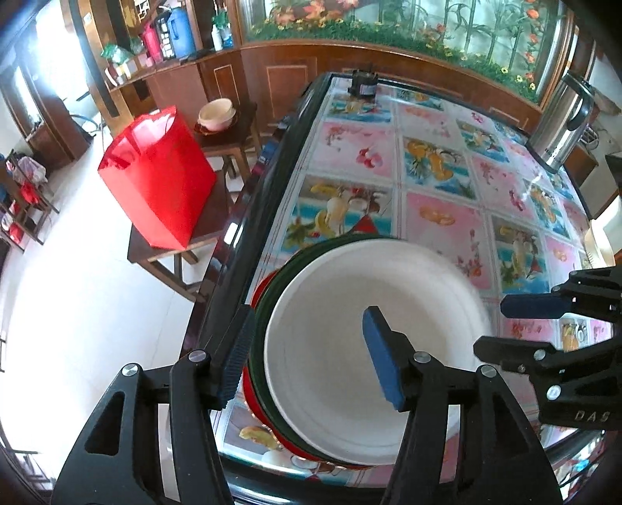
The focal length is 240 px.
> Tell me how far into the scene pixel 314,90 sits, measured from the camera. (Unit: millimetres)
451 millimetres
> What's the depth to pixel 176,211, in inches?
19.6 inches
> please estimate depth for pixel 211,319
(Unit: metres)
0.228 metres
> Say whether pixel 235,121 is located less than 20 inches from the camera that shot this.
nope
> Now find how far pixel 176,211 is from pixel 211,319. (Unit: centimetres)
37.9 centimetres
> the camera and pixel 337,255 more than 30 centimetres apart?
nope
